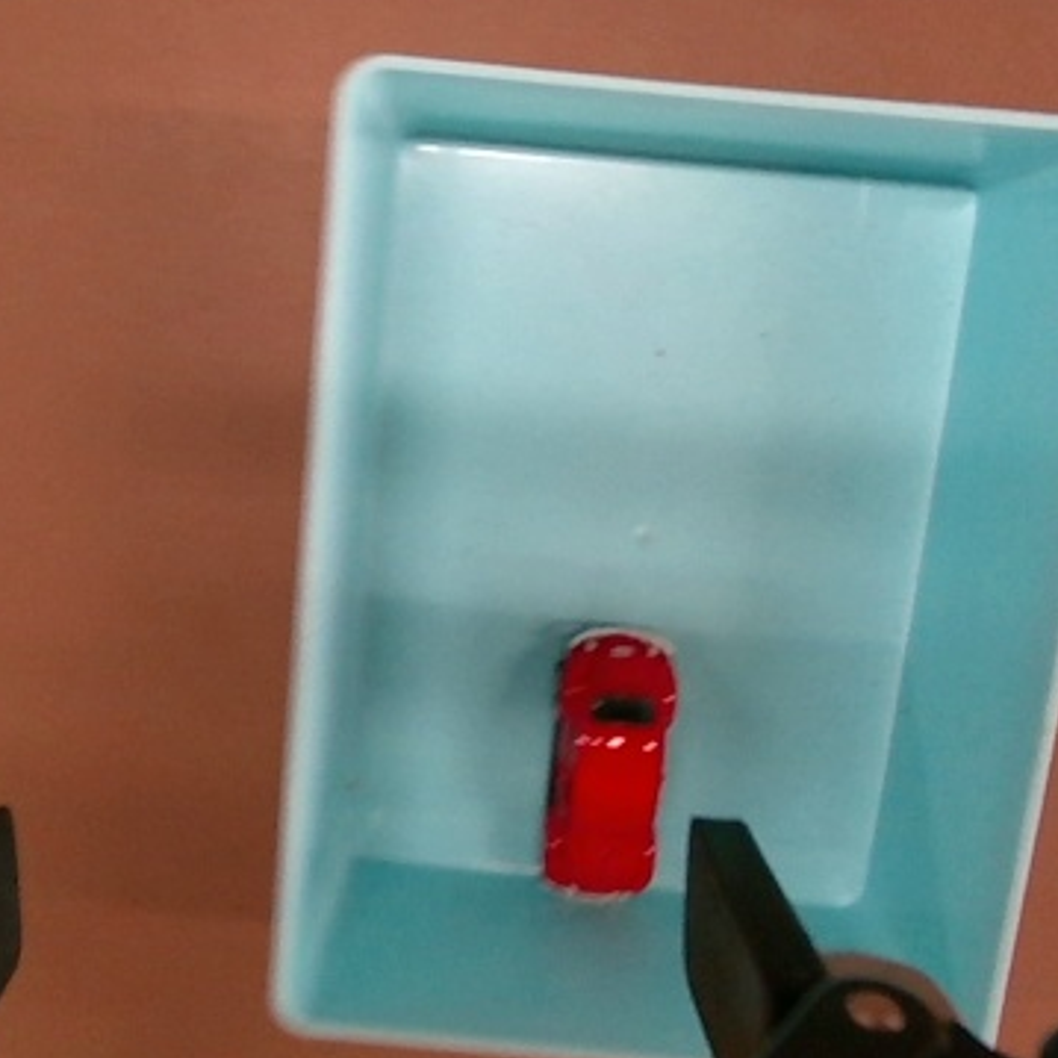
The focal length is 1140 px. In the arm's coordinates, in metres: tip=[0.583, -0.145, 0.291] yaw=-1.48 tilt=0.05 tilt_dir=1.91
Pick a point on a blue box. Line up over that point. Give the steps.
Blue box: at (741, 375)
Going straight down, the gripper lands at: (439, 486)
Gap right in the picture ≈ 0.117 m
Gap up in the picture ≈ 0.044 m
Picture right, in the arm's axes = (cos(yaw), sin(yaw)) = (cos(-1.48), sin(-1.48)) = (0.091, -0.996)
Picture up, in the arm's axes = (-sin(yaw), cos(yaw)) = (0.996, 0.091)
Move = gap right · picture right + gap up · picture up = 0.117 · (0.091, -0.996) + 0.044 · (0.996, 0.091) = (0.054, -0.113) m
New position = tip + move = (0.583, -0.145) + (0.054, -0.113) = (0.637, -0.258) m
Length of the move = √(0.054² + (-0.113)²) = 0.125 m
Lined up before the move (within 0.02 m)? 0.125 ≥ 0.02, so no
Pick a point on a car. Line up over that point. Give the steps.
Car: at (617, 694)
Going straight down, the gripper lands at: (439, 486)
Gap right in the picture ≈ 0.068 m
Gap up in the picture ≈ -0.074 m
Picture right, in the arm's axes = (cos(yaw), sin(yaw)) = (cos(-1.48), sin(-1.48)) = (0.091, -0.996)
Picture up, in the arm's axes = (-sin(yaw), cos(yaw)) = (0.996, 0.091)
Move = gap right · picture right + gap up · picture up = 0.068 · (0.091, -0.996) + (-0.074) · (0.996, 0.091) = (-0.068, -0.074) m
New position = tip + move = (0.583, -0.145) + (-0.068, -0.074) = (0.515, -0.219) m
Length of the move = √((-0.068)² + (-0.074)²) = 0.100 m
Lined up before the move (within 0.02 m)? 0.100 ≥ 0.02, so no
